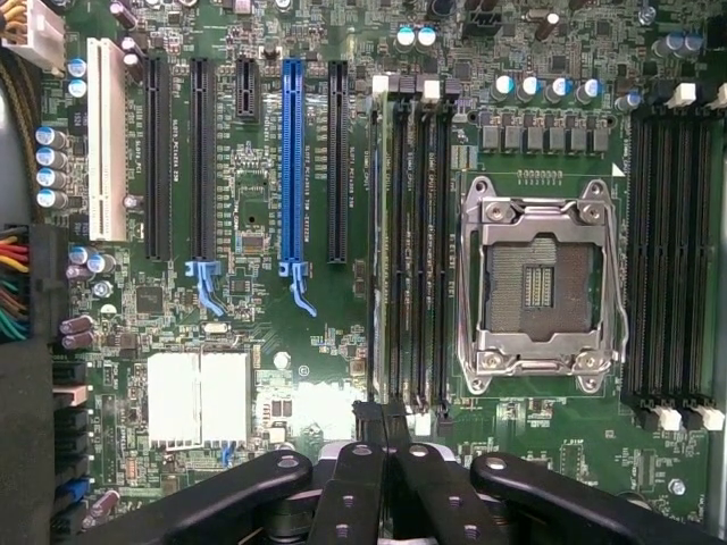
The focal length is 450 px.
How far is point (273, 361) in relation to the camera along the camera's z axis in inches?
8.26

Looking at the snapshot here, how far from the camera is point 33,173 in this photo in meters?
0.198

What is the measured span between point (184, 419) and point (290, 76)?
160 mm

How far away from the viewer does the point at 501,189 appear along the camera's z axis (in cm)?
21.0

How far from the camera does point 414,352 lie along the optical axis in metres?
0.210

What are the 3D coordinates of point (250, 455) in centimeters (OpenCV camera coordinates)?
(-5.3, 8.5, 21.2)

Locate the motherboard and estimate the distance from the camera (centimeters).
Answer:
(261, 204), 20.6 centimeters

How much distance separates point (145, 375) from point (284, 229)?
9.5 cm

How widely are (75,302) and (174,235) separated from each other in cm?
5.5

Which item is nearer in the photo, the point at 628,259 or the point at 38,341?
the point at 38,341

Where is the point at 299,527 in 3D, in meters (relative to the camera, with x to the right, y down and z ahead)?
(-0.013, 0.053, 0.094)

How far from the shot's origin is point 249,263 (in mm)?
207

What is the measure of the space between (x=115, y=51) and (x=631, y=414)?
291 mm

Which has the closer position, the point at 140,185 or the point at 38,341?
the point at 38,341

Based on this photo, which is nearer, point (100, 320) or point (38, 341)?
point (38, 341)

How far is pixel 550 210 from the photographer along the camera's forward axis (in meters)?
0.206

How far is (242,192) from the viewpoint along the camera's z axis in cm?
20.6

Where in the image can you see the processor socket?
(542,286)

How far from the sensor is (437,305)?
0.210 meters
